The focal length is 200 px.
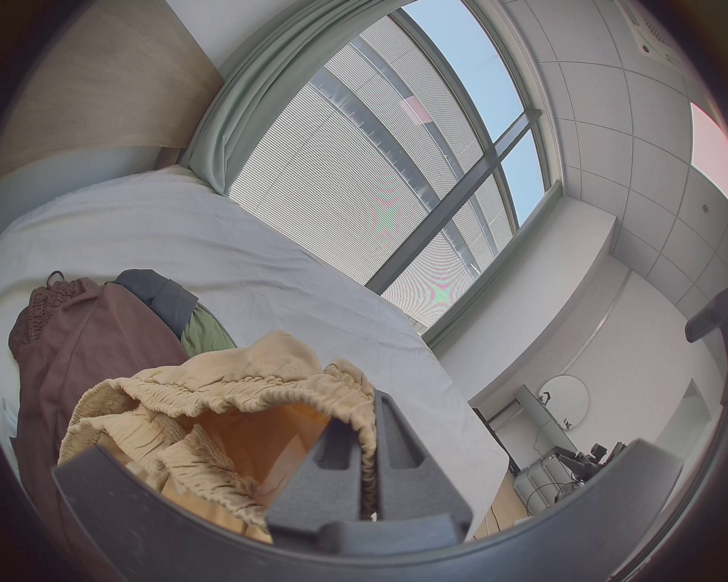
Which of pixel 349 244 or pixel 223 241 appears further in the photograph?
pixel 349 244

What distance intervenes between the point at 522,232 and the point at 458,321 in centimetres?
126.6

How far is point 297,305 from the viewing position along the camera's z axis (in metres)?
0.615

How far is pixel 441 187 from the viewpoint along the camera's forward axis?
144.4 cm

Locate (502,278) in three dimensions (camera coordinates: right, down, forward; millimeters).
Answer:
(1570, -144, 1931)

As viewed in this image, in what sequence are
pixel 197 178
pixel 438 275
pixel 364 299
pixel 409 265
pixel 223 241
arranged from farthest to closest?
1. pixel 438 275
2. pixel 409 265
3. pixel 364 299
4. pixel 197 178
5. pixel 223 241

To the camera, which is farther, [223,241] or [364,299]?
[364,299]

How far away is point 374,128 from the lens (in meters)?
1.002

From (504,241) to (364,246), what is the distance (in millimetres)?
1702

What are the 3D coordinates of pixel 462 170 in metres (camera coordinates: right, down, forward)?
(0.844, -1.038, 1.408)

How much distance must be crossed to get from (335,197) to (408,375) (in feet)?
3.638

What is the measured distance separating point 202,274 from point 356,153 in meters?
1.117

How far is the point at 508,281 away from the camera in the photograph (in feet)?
6.174

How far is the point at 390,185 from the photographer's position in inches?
50.35

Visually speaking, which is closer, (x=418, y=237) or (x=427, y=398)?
(x=427, y=398)

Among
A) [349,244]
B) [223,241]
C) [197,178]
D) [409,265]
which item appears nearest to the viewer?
[223,241]

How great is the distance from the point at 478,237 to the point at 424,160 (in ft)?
3.116

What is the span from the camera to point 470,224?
1629 millimetres

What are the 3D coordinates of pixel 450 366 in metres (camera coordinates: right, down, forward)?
(0.959, 0.835, 1.982)

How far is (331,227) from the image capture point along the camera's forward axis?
4.263 feet

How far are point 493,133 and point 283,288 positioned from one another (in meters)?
2.121

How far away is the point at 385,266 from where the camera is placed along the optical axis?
5.451 feet

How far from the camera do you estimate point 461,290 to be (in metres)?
2.083
